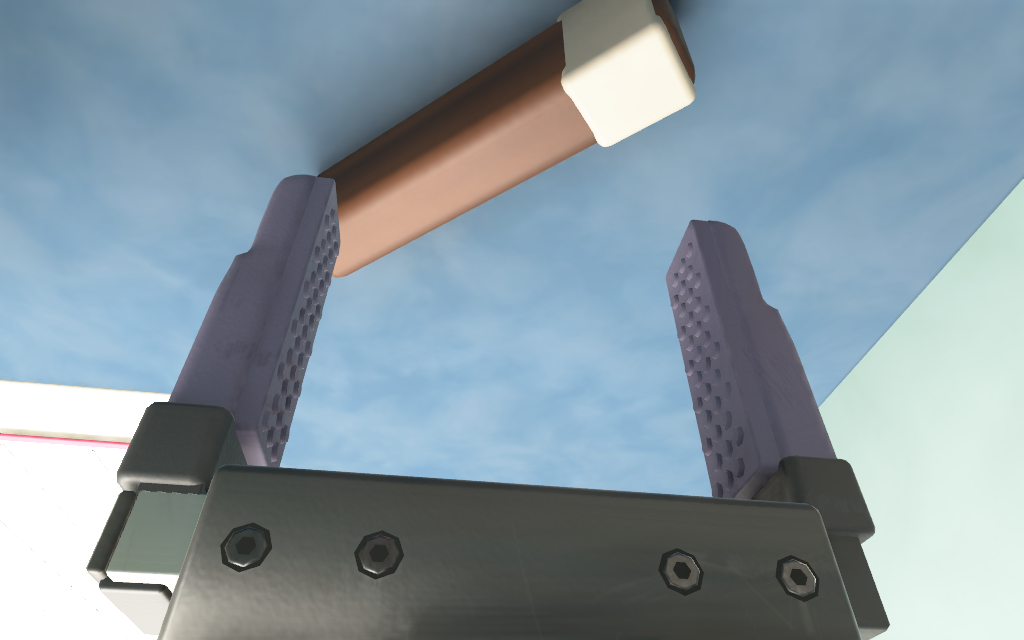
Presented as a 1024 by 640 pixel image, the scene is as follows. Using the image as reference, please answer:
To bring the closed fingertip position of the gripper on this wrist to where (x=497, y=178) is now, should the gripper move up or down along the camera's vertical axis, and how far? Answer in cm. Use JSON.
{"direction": "up", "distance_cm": 2.5}

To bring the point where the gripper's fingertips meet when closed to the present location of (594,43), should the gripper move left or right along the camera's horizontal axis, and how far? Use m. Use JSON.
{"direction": "right", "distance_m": 0.022}

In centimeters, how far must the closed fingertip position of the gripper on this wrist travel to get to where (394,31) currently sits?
10.9

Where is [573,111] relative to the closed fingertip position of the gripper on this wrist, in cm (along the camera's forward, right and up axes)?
(4.7, 1.7, 4.0)

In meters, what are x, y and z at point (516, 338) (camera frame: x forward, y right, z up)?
(0.313, 0.002, -0.009)

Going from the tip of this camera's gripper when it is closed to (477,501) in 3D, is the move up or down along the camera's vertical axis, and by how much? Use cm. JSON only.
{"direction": "down", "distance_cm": 3.8}

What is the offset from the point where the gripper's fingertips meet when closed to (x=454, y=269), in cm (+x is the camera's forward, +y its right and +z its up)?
(14.9, -2.5, 0.4)

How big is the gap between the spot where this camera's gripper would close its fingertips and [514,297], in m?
0.162

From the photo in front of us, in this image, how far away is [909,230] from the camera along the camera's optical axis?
26.0 centimetres

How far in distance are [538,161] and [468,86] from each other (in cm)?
3.8

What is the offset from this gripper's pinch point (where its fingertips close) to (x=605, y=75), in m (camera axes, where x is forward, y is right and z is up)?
(0.038, 0.025, 0.046)

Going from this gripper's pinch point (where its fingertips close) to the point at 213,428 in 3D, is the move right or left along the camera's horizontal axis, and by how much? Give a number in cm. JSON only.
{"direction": "left", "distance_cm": 3.7}

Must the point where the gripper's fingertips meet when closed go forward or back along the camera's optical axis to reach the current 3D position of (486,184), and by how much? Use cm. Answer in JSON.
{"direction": "forward", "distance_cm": 6.6}

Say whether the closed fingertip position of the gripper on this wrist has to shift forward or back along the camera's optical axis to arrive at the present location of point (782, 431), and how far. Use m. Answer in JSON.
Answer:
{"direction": "back", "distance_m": 0.036}

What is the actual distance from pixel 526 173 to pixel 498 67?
3.6cm

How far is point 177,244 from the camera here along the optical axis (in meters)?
0.268

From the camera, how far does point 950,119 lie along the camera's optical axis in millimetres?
222

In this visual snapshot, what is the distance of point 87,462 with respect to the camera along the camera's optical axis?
40.2cm

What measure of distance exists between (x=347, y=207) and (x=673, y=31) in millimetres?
110

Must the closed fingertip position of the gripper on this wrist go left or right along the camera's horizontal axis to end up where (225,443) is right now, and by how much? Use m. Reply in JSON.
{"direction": "left", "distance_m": 0.036}
